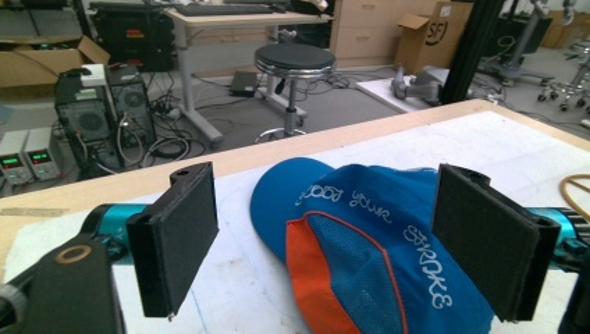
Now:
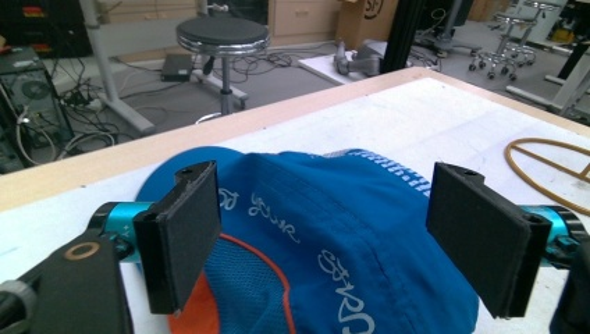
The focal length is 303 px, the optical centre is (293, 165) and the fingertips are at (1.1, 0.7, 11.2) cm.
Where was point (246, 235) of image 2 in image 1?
[349, 219]
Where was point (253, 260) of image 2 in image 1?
[355, 234]
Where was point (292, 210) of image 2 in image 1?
[389, 201]
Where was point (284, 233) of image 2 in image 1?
[379, 216]
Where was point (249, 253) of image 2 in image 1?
[351, 230]
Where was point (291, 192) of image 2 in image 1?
[387, 190]
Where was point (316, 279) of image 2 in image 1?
[403, 243]
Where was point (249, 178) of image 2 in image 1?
[353, 180]
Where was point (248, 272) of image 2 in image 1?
[352, 240]
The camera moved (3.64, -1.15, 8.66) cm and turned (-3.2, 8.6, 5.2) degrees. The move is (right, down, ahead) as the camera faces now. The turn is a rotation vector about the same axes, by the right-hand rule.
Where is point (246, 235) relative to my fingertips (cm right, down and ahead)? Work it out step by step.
Same point in image 1: (349, 219)
Lens distortion: small
Without the rotation = (349, 219) rotated by (3.2, -8.6, -5.2) degrees = (306, 198)
Disparity in x = 306 - 246 = 60 px
Pixels from centre = 306 - 293 = 13 px
Depth = (focal length · move right - pixels from centre · move ahead) / disparity = (303 · 3.64 - 13 · 8.66) / 60 = (1102.92 - 112.58) / 60 = 990.34 / 60 = 16.5 cm
Right of the camera = (x - centre x) · depth / focal length = (246 - 293) · 16.5 / 303 = -2.6 cm
Down from the camera = (y - centre y) · depth / focal length = (235 - 165) · 16.5 / 303 = 3.8 cm
Offset = (right, down, depth) - fingertips = (-2.6, 3.8, 16.5) - (1.1, 0.7, 11.2) = (-3.7, 3.1, 5.3) cm
Between the fingers? no
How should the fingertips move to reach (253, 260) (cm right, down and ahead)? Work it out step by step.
Same point in image 1: (355, 234)
Lens distortion: small
Without the rotation = (355, 234) rotated by (3.2, -8.6, -5.2) degrees = (313, 212)
Disparity in x = 313 - 253 = 60 px
Pixels from centre = 313 - 293 = 20 px
Depth = (focal length · move right - pixels from centre · move ahead) / disparity = (303 · 3.64 - 20 · 8.66) / 60 = (1102.92 - 173.2) / 60 = 929.72 / 60 = 15.5 cm
Right of the camera = (x - centre x) · depth / focal length = (253 - 293) · 15.5 / 303 = -2.0 cm
Down from the camera = (y - centre y) · depth / focal length = (260 - 165) · 15.5 / 303 = 4.9 cm
Offset = (right, down, depth) - fingertips = (-2.0, 4.9, 15.5) - (1.1, 0.7, 11.2) = (-3.1, 4.2, 4.3) cm
Between the fingers? no
